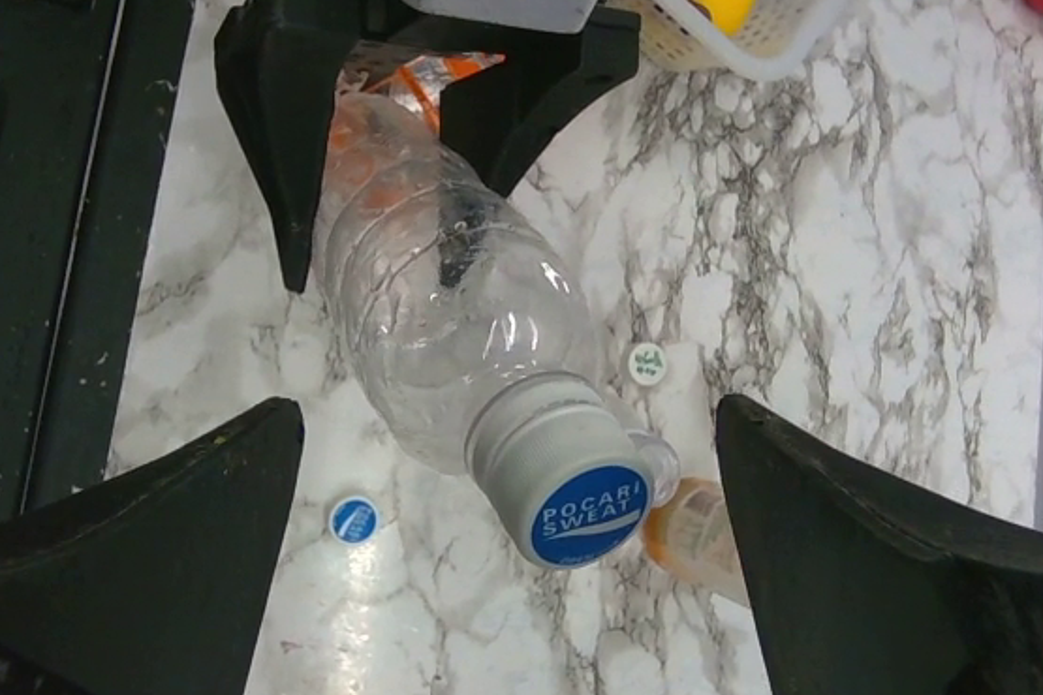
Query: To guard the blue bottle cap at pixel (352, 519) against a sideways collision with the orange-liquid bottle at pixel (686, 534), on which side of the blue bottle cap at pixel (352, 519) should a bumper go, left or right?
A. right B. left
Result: A. right
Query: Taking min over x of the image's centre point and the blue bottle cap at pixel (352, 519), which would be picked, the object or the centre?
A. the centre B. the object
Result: B. the object
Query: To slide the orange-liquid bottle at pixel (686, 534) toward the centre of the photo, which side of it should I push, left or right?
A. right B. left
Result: A. right
